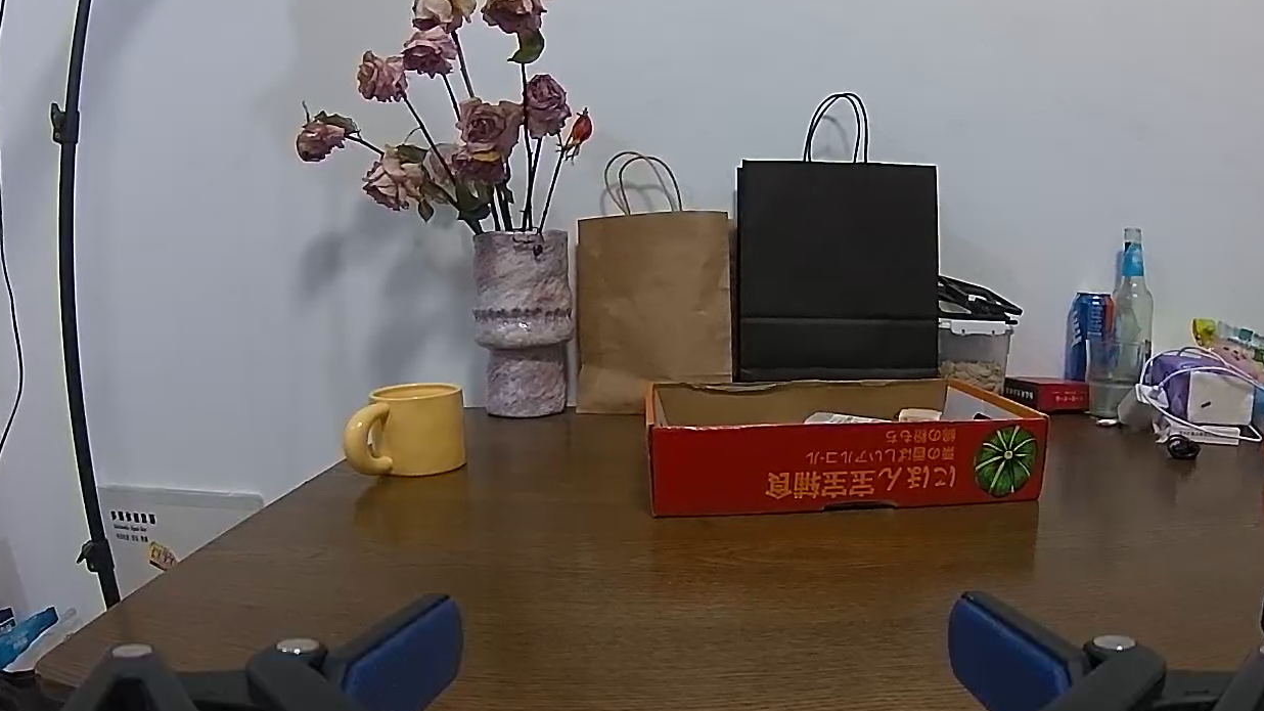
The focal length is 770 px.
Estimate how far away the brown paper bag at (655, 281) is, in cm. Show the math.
Real span: about 20.8 cm
Edges: (577, 283), (729, 281)
Apparent span = sqrt((729 - 577)^2 + (283 - 281)^2) = 152 px
Distance = focal length * real span / apparent span = 770 * 20.8 / 152 = 105.4 cm
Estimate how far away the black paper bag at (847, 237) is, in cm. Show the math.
Real span: about 25.5 cm
Edges: (737, 237), (937, 237)
Apparent span = 937 - 737 = 200 px
Distance = focal length * real span / apparent span = 770 * 25.5 / 200 = 98.2 cm
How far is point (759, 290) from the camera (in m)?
0.946
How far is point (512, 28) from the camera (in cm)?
71.7
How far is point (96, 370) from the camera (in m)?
1.077
